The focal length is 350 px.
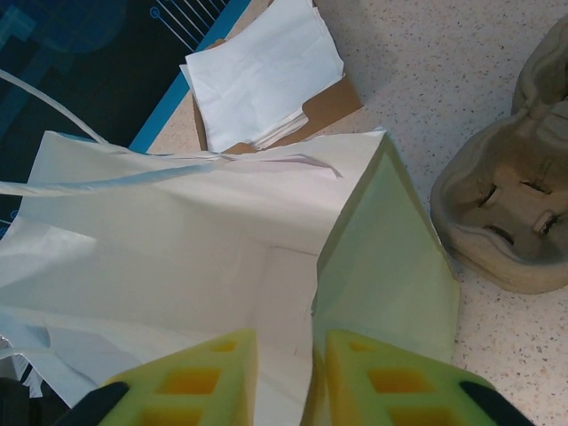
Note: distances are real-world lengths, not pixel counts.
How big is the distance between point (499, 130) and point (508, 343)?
171mm

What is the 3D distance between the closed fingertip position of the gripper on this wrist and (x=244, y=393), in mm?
25

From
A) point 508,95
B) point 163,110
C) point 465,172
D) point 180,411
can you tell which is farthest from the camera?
point 163,110

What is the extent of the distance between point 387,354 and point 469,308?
27.4 cm

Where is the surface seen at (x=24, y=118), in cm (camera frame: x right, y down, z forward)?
(-41.5, -15.6, 54.7)

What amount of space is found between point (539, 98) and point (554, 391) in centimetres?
21.8

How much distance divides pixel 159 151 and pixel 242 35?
0.782ft

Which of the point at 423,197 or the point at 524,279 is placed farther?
the point at 423,197

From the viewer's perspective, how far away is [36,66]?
1.729ft

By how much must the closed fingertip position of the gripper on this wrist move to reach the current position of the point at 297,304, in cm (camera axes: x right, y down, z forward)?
(1.2, 5.8, 27.2)

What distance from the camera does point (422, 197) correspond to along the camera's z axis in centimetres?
35.6

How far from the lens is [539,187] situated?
0.259 m

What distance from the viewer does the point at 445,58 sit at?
397mm

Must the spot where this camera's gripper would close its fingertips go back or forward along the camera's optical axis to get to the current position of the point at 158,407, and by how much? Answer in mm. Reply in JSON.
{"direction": "back", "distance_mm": 36}

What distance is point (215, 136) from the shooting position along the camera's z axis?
47.5 cm

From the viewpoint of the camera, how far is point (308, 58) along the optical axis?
1.436 ft

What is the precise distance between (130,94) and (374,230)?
0.649 metres

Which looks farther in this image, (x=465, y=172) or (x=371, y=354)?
(x=465, y=172)

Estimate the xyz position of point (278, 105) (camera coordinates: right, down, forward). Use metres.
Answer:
(-0.009, -0.140, 0.437)

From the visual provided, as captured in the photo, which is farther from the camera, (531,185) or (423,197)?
(423,197)

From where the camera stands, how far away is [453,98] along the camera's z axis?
375mm

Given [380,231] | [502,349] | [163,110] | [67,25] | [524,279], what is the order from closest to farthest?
[380,231]
[524,279]
[502,349]
[67,25]
[163,110]

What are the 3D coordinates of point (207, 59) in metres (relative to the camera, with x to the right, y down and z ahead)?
(-0.119, -0.241, 0.527)

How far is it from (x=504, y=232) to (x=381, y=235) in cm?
18.4

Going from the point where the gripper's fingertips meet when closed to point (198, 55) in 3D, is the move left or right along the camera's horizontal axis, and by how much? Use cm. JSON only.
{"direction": "left", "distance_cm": 13.5}

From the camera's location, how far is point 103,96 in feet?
1.996

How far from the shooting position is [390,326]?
0.479 feet
